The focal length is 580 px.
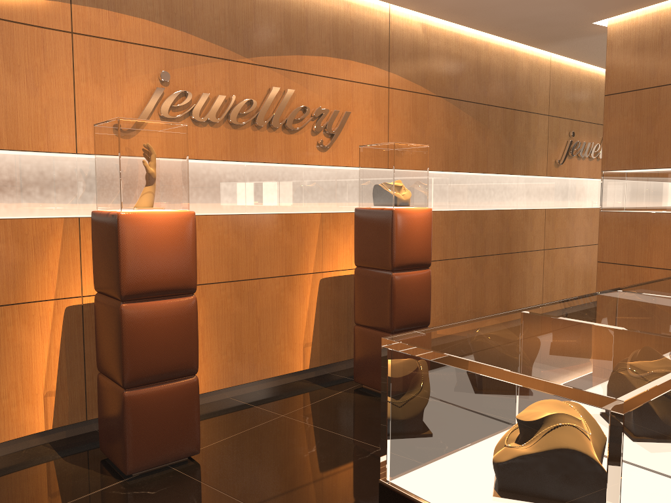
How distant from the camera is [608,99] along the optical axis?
5.75 metres

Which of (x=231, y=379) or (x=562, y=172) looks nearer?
(x=231, y=379)

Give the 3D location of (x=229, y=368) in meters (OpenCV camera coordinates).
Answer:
(-0.82, 0.91, 4.52)

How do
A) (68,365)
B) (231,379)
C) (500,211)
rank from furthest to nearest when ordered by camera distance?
(500,211), (231,379), (68,365)

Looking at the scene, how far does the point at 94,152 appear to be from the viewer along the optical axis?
3398mm

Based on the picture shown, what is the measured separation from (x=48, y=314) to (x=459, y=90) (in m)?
4.42

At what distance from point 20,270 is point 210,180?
1414 mm

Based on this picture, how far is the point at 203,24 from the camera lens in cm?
418

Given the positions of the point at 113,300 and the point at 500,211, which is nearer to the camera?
the point at 113,300

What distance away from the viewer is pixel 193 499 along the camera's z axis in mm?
3045

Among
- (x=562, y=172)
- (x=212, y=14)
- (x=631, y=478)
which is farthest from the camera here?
(x=562, y=172)

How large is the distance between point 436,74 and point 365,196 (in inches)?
74.7

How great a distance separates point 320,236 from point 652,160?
10.4ft

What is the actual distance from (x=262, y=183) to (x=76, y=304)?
5.37 feet

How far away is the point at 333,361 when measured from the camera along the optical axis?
5.20 metres

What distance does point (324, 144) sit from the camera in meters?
4.95

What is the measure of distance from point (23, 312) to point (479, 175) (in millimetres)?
4641

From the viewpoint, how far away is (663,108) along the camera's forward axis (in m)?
5.27

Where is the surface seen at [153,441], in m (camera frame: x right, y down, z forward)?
(-1.03, 1.07, 3.29)

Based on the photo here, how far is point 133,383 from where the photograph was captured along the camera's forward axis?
126 inches

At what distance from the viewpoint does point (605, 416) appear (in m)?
1.03

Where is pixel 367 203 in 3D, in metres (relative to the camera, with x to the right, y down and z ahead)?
(0.26, -0.39, 4.67)

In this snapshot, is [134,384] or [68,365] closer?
[134,384]
